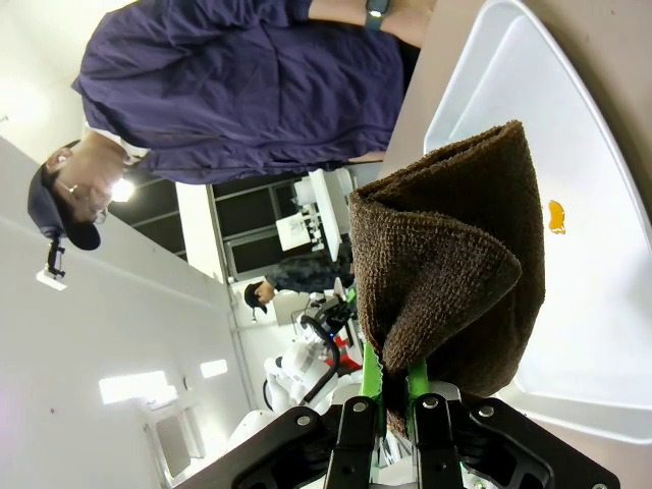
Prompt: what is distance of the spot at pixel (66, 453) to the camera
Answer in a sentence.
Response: The spot at pixel (66, 453) sits about 1.43 m away.

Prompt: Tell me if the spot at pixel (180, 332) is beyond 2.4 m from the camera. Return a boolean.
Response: True

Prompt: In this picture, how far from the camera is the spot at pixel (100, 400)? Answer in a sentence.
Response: It's roughly 1.95 m from the lens.

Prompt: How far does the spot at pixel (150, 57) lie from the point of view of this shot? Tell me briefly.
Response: Estimated at 0.48 m.

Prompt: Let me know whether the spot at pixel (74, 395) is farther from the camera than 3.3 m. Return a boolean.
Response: False

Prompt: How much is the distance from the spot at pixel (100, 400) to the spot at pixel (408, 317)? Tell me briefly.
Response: Looks like 2.49 m.

